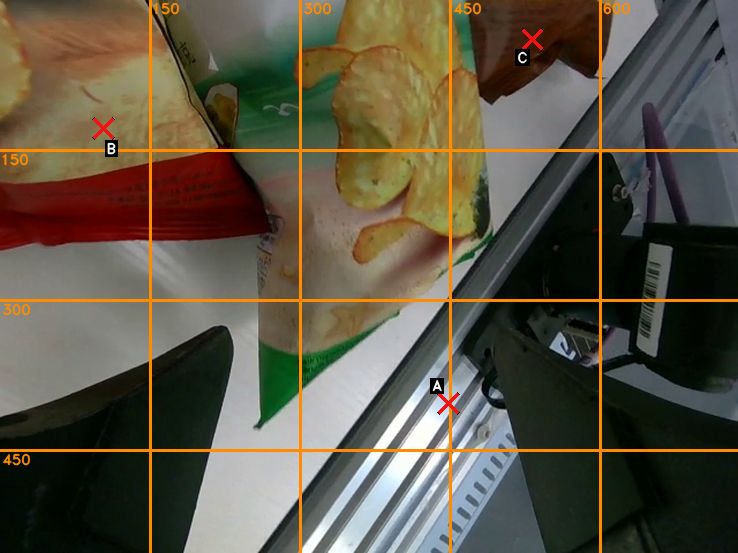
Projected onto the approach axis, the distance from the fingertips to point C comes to 143mm.
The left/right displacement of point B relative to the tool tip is 76mm to the left.
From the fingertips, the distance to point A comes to 180mm.
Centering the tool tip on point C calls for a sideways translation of 78mm to the right.
